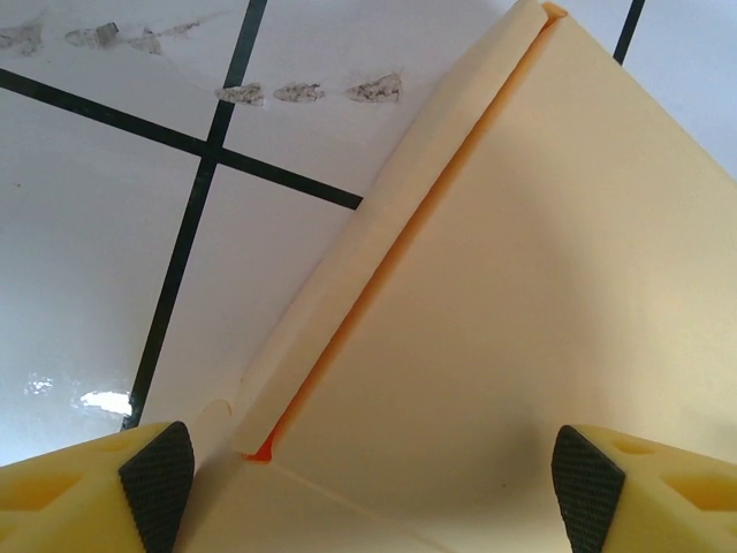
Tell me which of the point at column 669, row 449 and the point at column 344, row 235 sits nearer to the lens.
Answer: point at column 669, row 449
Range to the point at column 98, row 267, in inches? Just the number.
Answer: 4
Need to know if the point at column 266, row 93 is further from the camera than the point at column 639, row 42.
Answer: No
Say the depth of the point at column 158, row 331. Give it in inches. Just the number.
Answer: 5
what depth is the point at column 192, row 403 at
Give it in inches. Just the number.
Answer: 5
